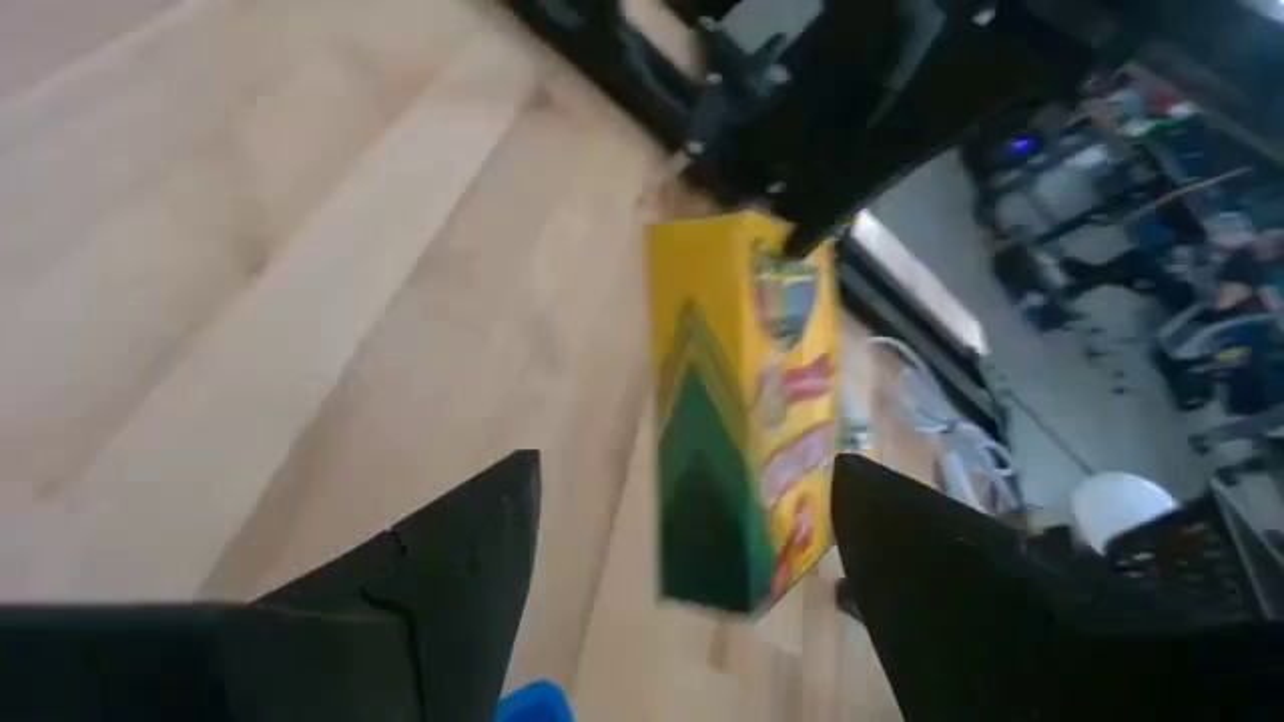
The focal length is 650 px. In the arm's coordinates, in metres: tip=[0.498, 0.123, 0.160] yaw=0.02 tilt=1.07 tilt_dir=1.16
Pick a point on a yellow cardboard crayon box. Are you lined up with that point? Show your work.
Yellow cardboard crayon box: pixel (743, 301)
Where the gripper would land if lowered vertically: (368, 628)
Offset right in the picture ≈ 0.023 m
Offset up in the picture ≈ 0.051 m
Picture right, in the arm's axes = (cos(yaw), sin(yaw)) = (cos(0.02), sin(0.02)) = (1.000, 0.020)
Picture up, in the arm's axes = (-sin(yaw), cos(yaw)) = (-0.020, 1.000)
Move = offset right · picture right + offset up · picture up = 0.023 · (1.000, 0.020) + 0.051 · (-0.020, 1.000) = (0.022, 0.051) m
Target = tip + move = (0.498, 0.123) + (0.022, 0.051) = (0.520, 0.174) m
Length of the move = √(0.022² + 0.051²) = 0.056 m
Lined up (within 0.02 m)? 0.056 ≥ 0.02, so no
